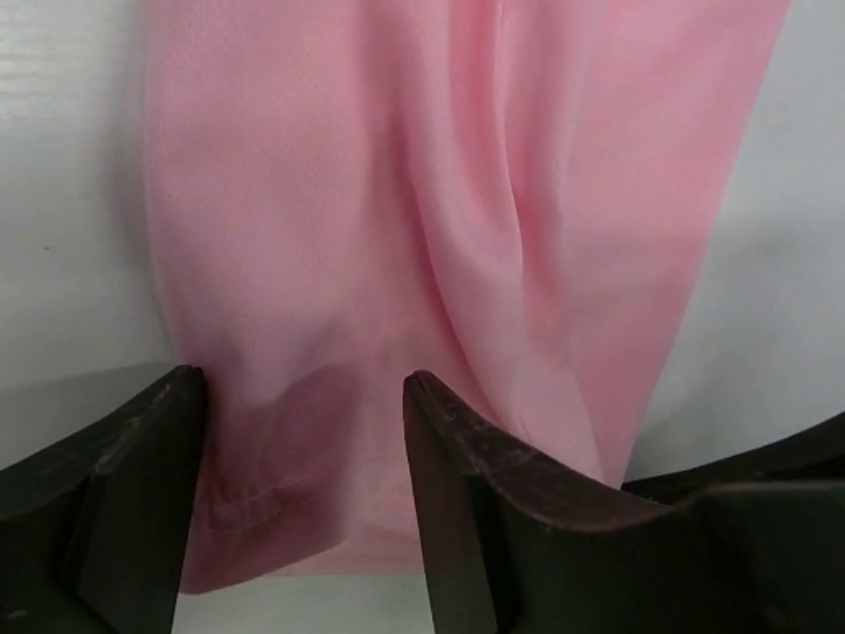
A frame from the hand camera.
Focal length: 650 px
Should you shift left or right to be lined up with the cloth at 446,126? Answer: Right, judging by the image.
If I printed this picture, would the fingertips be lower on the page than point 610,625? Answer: No.
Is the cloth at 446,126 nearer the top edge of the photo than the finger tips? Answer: Yes.
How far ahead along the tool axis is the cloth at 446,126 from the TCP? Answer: 53 millimetres from the fingertips.
